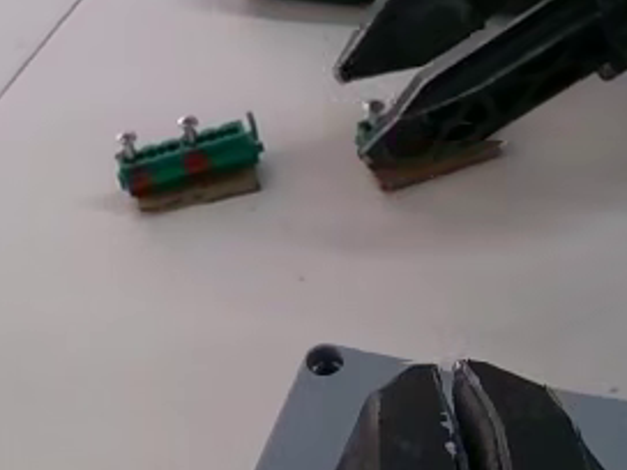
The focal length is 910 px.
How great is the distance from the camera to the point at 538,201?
29.1 centimetres

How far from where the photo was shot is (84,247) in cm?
30.6

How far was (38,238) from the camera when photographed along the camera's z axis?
31.2cm

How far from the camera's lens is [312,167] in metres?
0.32

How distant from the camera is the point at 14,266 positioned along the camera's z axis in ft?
1.00

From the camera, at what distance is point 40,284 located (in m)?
0.30

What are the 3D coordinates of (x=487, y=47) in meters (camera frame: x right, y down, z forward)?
(0.051, -0.055, 0.271)

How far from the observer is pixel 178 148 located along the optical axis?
30.7 cm

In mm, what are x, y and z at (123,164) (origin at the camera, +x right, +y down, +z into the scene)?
(-62, -22, 304)

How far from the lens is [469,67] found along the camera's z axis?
0.27m

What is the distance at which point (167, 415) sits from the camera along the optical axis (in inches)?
9.90

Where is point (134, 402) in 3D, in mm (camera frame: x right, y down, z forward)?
(-50, 47, 257)

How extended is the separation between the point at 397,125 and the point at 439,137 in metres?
0.01

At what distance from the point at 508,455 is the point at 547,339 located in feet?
0.62

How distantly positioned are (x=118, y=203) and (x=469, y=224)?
4.71 inches

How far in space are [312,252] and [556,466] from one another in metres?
0.22

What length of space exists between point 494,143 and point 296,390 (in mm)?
158
